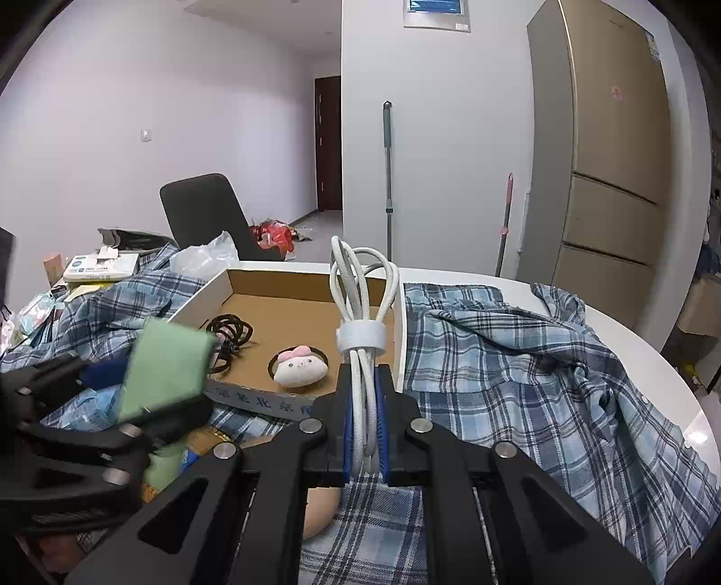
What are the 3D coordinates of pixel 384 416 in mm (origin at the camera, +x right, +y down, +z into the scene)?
(8, 38, 84)

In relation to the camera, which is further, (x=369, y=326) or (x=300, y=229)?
(x=300, y=229)

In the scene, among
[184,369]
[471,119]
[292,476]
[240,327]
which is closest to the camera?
[292,476]

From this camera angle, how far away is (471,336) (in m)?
0.30

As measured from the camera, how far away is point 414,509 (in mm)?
138

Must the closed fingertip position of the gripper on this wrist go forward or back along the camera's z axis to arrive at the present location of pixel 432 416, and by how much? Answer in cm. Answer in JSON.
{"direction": "forward", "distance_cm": 7.8}

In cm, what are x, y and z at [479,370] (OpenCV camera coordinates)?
(12.0, 7.0, 25.3)

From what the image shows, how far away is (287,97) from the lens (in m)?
2.64

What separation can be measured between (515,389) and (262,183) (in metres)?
3.00

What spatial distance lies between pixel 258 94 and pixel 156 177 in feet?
5.10

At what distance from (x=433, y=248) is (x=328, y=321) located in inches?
45.43

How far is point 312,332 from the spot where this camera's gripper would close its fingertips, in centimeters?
18.0

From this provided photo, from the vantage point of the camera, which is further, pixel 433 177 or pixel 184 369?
pixel 433 177

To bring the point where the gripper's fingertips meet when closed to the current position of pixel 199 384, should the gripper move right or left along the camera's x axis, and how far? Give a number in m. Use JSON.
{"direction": "left", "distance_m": 0.079}

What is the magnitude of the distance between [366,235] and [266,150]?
2006 millimetres

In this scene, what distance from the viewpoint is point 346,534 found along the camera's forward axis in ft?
0.41

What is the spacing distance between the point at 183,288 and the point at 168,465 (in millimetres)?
295

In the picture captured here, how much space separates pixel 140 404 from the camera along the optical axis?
114 millimetres

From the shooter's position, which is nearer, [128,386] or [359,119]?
[128,386]

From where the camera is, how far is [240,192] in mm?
2322

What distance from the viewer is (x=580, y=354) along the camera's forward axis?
0.20 metres

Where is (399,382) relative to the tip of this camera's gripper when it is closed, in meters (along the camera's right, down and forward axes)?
(0.028, 0.022, 0.061)

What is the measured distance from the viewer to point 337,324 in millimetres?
314

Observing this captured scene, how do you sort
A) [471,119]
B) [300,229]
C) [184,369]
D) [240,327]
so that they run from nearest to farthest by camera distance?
[184,369] → [240,327] → [471,119] → [300,229]

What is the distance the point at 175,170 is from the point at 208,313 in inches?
74.27

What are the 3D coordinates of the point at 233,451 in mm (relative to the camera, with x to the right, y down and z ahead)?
(-35, 42, 64)

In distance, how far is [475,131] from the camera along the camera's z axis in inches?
40.48
